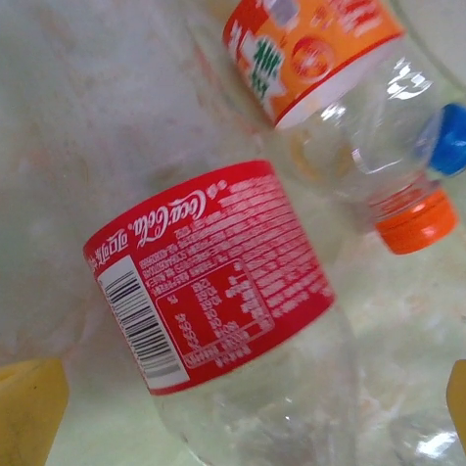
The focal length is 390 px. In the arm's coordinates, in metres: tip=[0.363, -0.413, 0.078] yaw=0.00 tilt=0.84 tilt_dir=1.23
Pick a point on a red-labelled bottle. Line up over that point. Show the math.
Red-labelled bottle: pixel (211, 279)
Where the gripper would land: (256, 354)
Offset right in the image ≈ -0.013 m
Offset up in the image ≈ 0.018 m
Image right, in the arm's axes = (cos(yaw), sin(yaw)) = (cos(0.00), sin(0.00)) = (1.000, 0.000)
Image up, in the arm's axes = (-sin(yaw), cos(yaw)) = (0.000, 1.000)
Move = offset right * image right + offset up * image up = -0.013 * (1.000, 0.000) + 0.018 * (0.000, 1.000) = (-0.013, 0.018) m
Goal = tip + move = (0.363, -0.413) + (-0.013, 0.018) = (0.350, -0.395) m
Distance to move = sqrt((-0.013)^2 + 0.018^2) = 0.022 m
Lined up already (within 0.02 m)? 0.022 >= 0.02, so no
